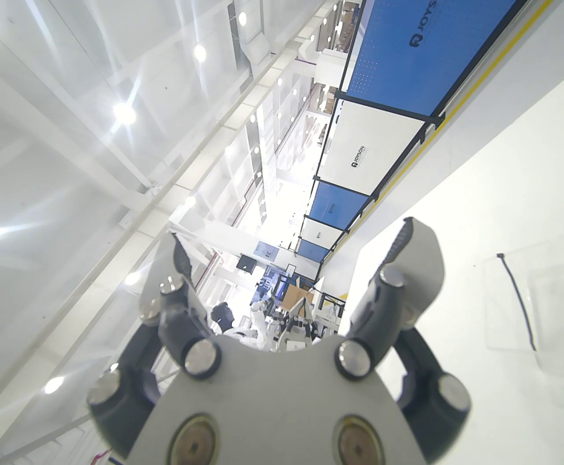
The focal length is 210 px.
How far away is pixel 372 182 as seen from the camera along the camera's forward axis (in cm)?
303.0

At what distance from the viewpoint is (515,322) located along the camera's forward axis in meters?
0.210

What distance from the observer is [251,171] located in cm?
867.4

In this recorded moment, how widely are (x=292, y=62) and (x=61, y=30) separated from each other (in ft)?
24.869

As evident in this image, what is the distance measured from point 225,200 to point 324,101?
598.9 cm

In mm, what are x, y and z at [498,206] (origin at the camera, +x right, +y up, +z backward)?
(296, 23, -277)

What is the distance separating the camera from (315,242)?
5.191 meters

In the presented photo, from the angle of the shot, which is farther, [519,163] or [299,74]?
[299,74]

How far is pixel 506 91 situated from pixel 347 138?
4.814 feet

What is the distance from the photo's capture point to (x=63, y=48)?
113.33 inches

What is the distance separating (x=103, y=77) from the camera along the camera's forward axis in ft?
11.576

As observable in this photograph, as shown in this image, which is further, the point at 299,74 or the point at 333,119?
the point at 299,74

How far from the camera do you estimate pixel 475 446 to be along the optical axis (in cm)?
20.1

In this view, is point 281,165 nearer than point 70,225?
No

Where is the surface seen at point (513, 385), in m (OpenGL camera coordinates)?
(0.222, -0.158, -0.192)

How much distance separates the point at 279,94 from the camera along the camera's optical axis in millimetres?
8373

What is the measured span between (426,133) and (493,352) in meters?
2.717
